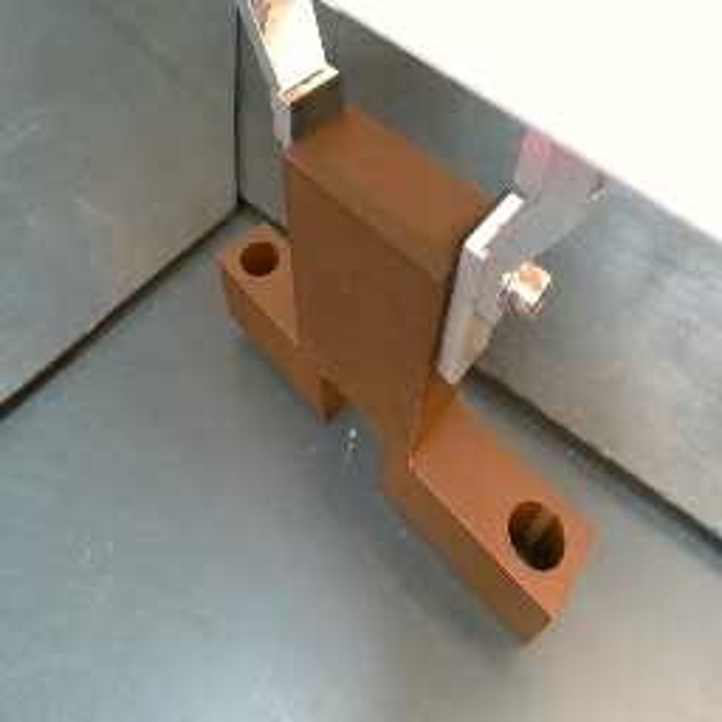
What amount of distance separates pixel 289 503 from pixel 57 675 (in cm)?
9.5

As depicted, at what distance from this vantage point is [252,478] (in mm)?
198

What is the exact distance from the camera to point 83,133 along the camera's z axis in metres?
0.235

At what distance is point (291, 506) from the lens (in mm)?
191

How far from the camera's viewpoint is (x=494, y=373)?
0.213 m

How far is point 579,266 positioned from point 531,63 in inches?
5.89

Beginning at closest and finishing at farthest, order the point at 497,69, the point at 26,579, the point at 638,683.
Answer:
the point at 497,69, the point at 638,683, the point at 26,579

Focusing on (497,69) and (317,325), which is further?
(317,325)

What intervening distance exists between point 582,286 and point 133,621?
213 mm

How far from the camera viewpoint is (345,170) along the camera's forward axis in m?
0.139

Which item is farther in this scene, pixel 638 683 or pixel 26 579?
pixel 26 579

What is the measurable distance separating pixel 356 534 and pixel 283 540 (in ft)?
0.100

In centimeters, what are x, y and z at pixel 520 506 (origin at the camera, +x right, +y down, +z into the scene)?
(6.6, 4.2, 17.3)

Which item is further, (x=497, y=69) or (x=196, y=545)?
(x=196, y=545)

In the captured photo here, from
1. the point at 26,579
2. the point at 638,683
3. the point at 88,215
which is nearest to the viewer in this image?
the point at 638,683

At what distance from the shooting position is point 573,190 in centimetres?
9.2

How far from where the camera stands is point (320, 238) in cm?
14.8

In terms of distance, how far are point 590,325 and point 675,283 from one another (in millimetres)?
33

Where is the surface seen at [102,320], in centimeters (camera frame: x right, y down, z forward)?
(-13.5, -1.8, 23.8)

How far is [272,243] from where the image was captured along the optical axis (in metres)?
0.238

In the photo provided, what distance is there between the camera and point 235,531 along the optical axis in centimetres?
18.5

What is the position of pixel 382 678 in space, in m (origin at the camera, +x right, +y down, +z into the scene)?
(0.011, 0.085, 0.158)

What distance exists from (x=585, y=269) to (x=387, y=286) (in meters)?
0.113
